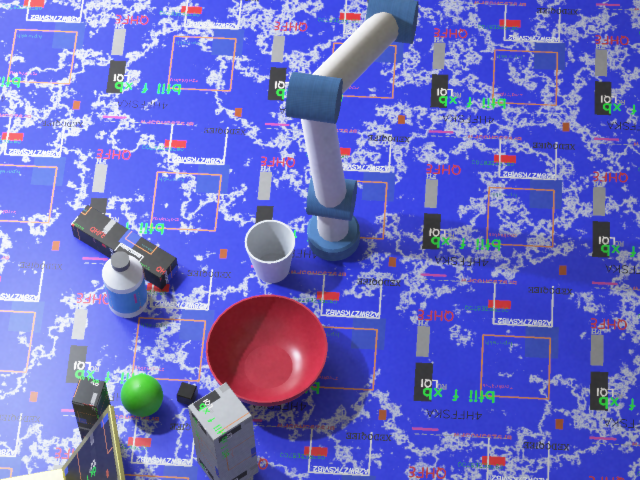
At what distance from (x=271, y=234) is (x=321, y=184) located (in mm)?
216

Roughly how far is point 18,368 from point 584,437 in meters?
0.900

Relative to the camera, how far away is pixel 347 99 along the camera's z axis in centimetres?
399.7

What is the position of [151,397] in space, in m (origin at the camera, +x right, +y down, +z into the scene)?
(-0.261, 0.244, 3.660)

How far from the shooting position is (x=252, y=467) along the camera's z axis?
362.6cm

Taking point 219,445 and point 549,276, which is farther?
point 549,276

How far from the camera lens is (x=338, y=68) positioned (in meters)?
3.368

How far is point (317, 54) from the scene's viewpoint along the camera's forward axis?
4.045 m

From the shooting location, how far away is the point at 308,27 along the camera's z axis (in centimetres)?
407.4

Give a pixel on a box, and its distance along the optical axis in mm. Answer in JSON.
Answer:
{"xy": [223, 436], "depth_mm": 3475}

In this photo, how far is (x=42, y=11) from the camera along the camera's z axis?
410.6 cm

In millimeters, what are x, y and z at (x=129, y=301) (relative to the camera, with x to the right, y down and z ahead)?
(-302, 98, 3751)

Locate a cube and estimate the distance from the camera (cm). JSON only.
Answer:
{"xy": [187, 393], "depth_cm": 369.7}

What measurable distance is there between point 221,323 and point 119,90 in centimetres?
51.8

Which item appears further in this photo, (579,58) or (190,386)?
(579,58)

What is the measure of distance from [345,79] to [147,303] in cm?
63.4

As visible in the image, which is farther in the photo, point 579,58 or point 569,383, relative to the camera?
point 579,58

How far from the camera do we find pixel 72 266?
3.847 m

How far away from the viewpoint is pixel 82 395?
3.522 metres
